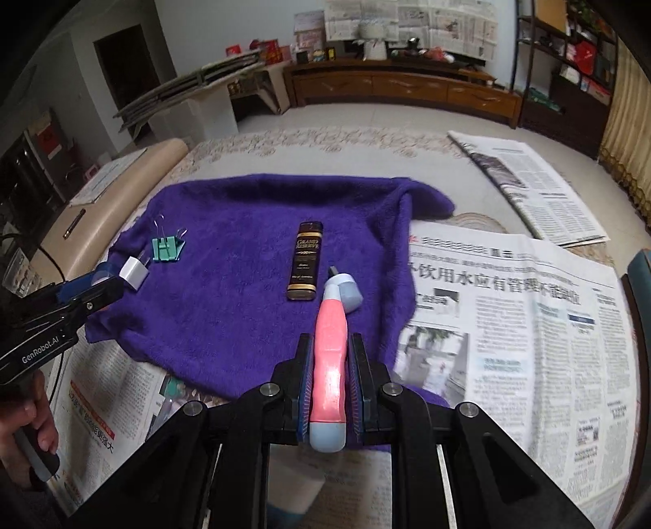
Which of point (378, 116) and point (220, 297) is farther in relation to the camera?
point (378, 116)

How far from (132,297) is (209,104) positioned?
1.403 meters

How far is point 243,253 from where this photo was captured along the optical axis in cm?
23.4

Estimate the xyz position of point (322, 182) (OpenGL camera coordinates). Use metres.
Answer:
(-0.007, 0.095, -0.237)

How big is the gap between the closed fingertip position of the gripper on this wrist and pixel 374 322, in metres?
0.058

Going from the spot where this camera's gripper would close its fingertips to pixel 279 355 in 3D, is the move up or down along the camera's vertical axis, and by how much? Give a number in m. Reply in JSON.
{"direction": "down", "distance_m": 0.020}

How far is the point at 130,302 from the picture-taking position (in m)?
0.220

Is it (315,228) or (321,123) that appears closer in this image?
(315,228)

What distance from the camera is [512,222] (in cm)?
22.6

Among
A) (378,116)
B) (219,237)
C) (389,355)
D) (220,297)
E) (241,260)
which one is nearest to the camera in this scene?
(389,355)

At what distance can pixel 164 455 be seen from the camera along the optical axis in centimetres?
4.2

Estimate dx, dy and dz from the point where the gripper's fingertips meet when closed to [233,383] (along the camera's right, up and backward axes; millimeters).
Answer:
(-59, -27, -3)

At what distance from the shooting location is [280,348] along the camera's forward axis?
0.577 ft

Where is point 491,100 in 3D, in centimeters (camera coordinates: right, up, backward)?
(118.0, 130.1, -119.7)

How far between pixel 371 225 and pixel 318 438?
186 mm

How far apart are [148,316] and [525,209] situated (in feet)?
1.433

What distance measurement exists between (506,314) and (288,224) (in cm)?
22.2

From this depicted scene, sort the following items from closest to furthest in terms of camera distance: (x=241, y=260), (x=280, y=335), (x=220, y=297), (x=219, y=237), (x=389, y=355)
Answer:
(x=389, y=355) → (x=280, y=335) → (x=220, y=297) → (x=241, y=260) → (x=219, y=237)

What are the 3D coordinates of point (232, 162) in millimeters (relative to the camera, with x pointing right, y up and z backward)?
(-164, 194, -368)

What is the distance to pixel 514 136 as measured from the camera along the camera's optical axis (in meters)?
1.217

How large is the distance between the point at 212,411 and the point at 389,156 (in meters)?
0.353

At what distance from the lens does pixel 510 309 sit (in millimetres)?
172

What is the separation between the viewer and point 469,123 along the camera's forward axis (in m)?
1.312

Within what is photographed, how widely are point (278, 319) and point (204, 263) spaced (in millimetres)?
109

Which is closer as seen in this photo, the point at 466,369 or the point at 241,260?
the point at 466,369

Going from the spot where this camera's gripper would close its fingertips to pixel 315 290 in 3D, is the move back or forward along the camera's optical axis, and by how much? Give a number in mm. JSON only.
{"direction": "forward", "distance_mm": 65}

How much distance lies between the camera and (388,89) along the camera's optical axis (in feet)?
4.656
